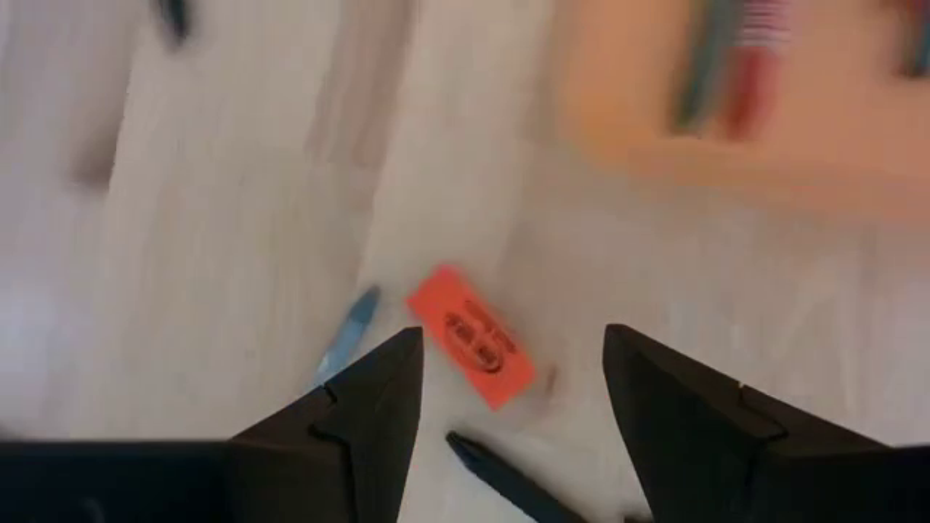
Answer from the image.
the red eraser how wide
Options: 2cm | 4cm | 7cm | 1cm
Answer:
2cm
what is distance of the red eraser to the camera
Options: 9cm | 16cm
Answer:
16cm
How long do you think the red eraser is?
Options: 29cm | 9cm | 16cm | 5cm
Answer:
5cm
